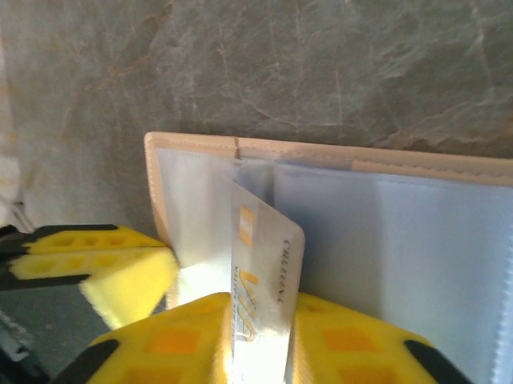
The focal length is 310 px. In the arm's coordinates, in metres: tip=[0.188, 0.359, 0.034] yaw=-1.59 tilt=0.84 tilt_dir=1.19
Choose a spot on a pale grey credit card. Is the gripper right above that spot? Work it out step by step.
Pale grey credit card: pixel (268, 243)
Going straight down, the gripper lands at: (262, 306)
Offset right in the image ≈ 0.002 m
Offset up in the image ≈ 0.020 m
Image right, in the arm's axes = (cos(yaw), sin(yaw)) = (cos(-1.59), sin(-1.59)) = (-0.019, -1.000)
Image up, in the arm's axes = (-sin(yaw), cos(yaw)) = (1.000, -0.019)
Move = offset right × image right + offset up × image up = 0.002 × (-0.019, -1.000) + 0.020 × (1.000, -0.019) = (0.020, -0.002) m
Target = tip + move = (0.188, 0.359) + (0.020, -0.002) = (0.208, 0.357) m
Length of the move = √(0.020² + (-0.002)²) = 0.02010 m
Lined up (within 0.02 m)? 0.02010 ≥ 0.02, so no
